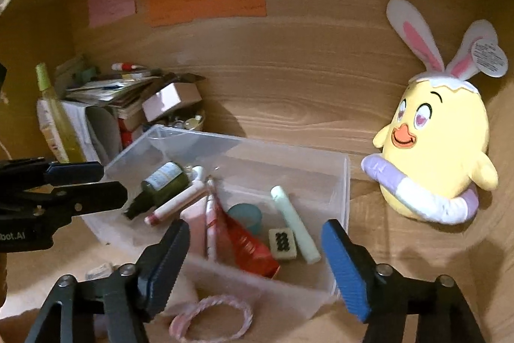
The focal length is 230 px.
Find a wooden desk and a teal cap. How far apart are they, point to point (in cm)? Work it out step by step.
Wooden desk: pixel (296, 97), depth ≈ 34.5 cm
Teal cap: pixel (245, 217), depth ≈ 24.7 cm
Offset across the image ≈ 17.8 cm
Depth offset = 34.5 − 24.7 = 9.8 cm
Total distance = √(offset across the image² + depth offset²) = √(17.8² + 9.8²) = 20.3 cm
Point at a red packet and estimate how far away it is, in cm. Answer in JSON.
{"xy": [247, 243], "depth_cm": 18.2}
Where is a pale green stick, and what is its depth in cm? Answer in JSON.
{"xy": [296, 224], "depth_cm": 24.0}
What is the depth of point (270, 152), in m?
0.27
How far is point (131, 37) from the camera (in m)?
0.35
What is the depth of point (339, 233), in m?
0.10
